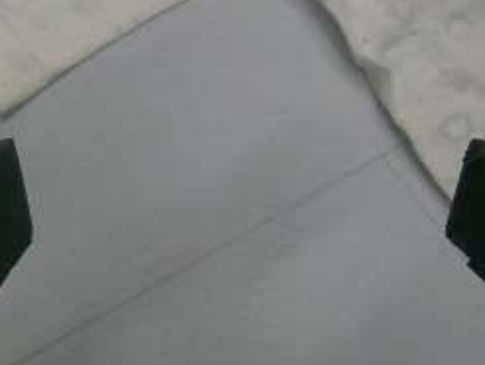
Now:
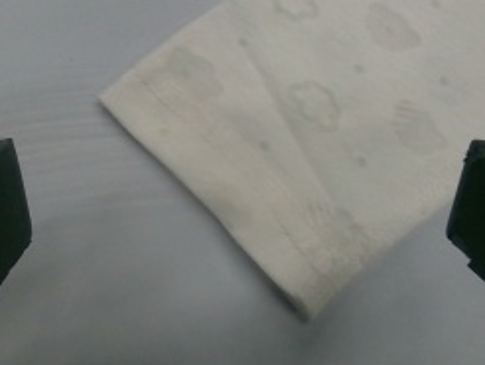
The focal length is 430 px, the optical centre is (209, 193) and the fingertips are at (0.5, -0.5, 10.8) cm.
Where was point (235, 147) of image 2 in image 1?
out of view
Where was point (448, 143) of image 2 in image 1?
[108, 10]
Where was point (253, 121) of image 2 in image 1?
out of view
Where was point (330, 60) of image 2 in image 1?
out of view
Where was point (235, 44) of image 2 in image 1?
out of view
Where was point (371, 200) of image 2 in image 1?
[50, 46]
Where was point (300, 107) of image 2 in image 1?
[2, 2]
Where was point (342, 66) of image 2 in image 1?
out of view
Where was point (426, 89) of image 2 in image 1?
out of view
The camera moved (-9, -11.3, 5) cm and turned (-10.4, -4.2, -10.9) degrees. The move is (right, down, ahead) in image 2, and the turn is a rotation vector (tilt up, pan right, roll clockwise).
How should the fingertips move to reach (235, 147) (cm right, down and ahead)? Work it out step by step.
Same point in image 1: out of view, so can't triangulate
Depth by eye ≈ 12.9 cm
Right of the camera = (x − centre x) × depth / focal length = (235 − 209) × 12.9 / 430 = 0.8 cm
Down from the camera = (y − centre y) × depth / focal length = (147 − 193) × 12.9 / 430 = -1.4 cm
Offset = (right, down, depth) − fingertips = (0.8, -1.4, 12.9) − (0.5, -0.5, 10.8) = (0.3, -0.9, 2.1) cm
Would the fingertips close on that exact spot? no
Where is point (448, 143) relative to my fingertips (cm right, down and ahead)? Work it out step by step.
Same point in image 1: (108, 10)
Lens distortion: small
Corrected for the turn = (108, 10) rotated by (10.4, 4.2, 10.9) degrees = (179, -103)
Parallax in x = 179 − 448 = -269 px
Pixels from centre = 179 − 209 = -30 px
Depth = (focal length × move right − pixels from centre × move ahead) / parallax = (430 × (-9) − (-30) × 5) / (-269) = (-3870 − (-150)) / (-269) = -3720 / (-269) = 13.8 cm
Right of the camera = (x − centre x) × depth / focal length = (448 − 209) × 13.8 / 430 = 7.7 cm
Down from the camera = (y − centre y) × depth / focal length = (143 − 193) × 13.8 / 430 = -1.6 cm
Offset = (right, down, depth) − fingertips = (7.7, -1.6, 13.8) − (0.5, -0.5, 10.8) = (7.2, -1.1, 3.0) cm
Would the fingertips close on that exact spot? no
